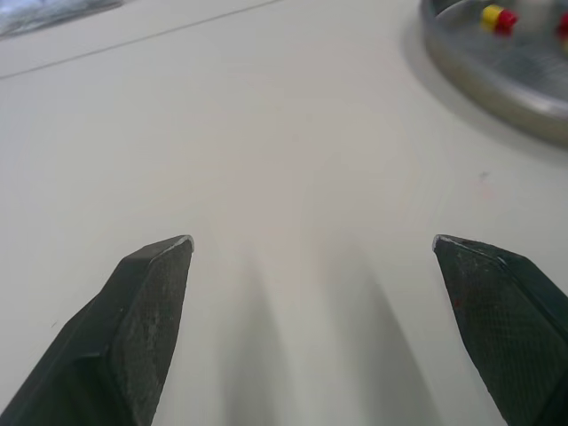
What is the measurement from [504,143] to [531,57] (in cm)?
7.3

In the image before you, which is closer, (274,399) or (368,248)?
(274,399)

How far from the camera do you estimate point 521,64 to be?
191 millimetres

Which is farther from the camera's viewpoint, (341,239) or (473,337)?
(341,239)

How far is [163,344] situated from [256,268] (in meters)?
0.066

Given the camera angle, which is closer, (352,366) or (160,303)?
(160,303)

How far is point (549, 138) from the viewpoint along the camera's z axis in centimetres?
15.5

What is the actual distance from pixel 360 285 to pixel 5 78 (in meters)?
0.335

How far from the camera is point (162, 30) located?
295 millimetres

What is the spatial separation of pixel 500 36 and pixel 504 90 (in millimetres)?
77

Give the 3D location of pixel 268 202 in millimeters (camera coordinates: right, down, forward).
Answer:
(-9, -4, 160)

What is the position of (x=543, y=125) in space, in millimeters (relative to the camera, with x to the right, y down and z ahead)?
(111, -37, 151)

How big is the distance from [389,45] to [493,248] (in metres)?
0.182

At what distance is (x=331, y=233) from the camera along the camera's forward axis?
0.478 ft

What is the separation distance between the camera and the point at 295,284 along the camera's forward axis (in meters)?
0.135

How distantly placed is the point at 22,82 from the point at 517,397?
1.180 feet

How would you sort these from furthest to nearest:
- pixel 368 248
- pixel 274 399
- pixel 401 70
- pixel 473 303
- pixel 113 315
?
pixel 401 70 > pixel 368 248 > pixel 274 399 > pixel 473 303 > pixel 113 315

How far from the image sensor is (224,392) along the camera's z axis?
4.52 inches

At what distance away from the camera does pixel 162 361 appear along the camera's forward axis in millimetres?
76

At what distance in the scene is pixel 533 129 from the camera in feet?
0.513

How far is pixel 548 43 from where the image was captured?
19.7cm

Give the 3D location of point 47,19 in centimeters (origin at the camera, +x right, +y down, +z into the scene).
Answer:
(-24.4, -19.5, 35.2)

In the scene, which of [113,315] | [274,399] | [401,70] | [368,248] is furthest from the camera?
[401,70]
